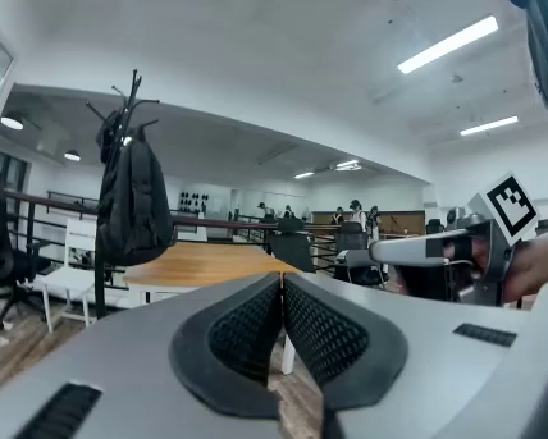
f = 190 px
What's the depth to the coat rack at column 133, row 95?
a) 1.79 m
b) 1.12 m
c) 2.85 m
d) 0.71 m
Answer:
d
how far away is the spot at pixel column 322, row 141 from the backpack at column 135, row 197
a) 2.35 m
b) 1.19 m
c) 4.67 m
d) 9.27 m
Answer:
a
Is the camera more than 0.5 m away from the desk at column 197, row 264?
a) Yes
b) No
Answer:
a
